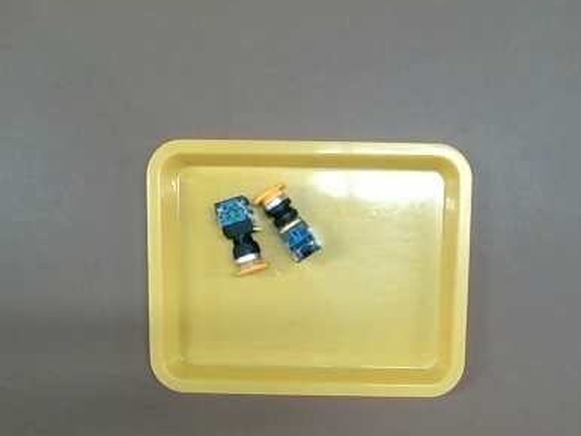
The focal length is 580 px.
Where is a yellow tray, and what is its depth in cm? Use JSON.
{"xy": [365, 319], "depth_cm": 63.7}
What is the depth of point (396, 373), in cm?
63.7
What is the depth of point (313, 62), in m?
0.608
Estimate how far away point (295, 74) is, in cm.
60.9
